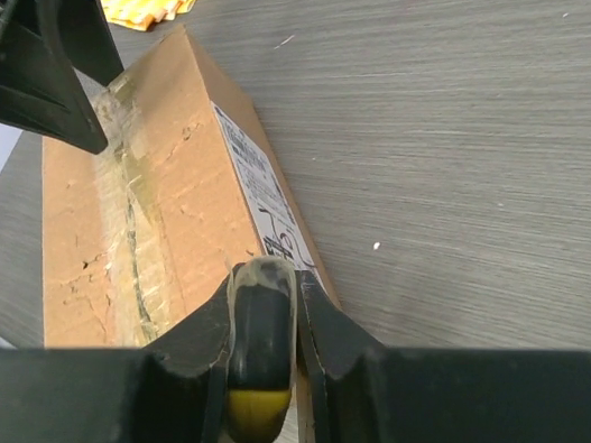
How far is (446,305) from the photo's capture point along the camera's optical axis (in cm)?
26.9

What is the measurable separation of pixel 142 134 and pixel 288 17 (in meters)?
0.222

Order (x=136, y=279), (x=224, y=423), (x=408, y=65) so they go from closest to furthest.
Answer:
(x=224, y=423), (x=136, y=279), (x=408, y=65)

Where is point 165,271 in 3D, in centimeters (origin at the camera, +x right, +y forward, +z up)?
(-7.4, 24.6, -2.9)

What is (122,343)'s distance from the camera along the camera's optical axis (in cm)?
24.0

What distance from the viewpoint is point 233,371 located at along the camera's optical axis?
77 millimetres

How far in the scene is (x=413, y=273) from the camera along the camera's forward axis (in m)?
0.287

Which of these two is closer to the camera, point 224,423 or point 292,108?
point 224,423

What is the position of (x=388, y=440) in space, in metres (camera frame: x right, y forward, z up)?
(0.007, 0.033, -0.016)

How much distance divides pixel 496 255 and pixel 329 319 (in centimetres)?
20.4

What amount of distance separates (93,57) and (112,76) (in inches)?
0.78

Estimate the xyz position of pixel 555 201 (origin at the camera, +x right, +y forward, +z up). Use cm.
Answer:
(15.4, 26.3, 1.2)

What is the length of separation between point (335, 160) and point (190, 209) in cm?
13.8

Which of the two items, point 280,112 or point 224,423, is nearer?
point 224,423

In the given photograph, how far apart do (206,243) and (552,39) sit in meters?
0.269

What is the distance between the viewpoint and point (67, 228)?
0.305 m

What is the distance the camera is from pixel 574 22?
301mm

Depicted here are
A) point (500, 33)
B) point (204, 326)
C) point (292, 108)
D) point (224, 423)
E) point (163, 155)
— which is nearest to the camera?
point (224, 423)

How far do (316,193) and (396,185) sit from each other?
0.063 meters

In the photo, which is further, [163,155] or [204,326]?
[163,155]

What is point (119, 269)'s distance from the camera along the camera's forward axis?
0.867ft

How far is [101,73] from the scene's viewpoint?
1.160ft

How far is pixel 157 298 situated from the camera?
241mm
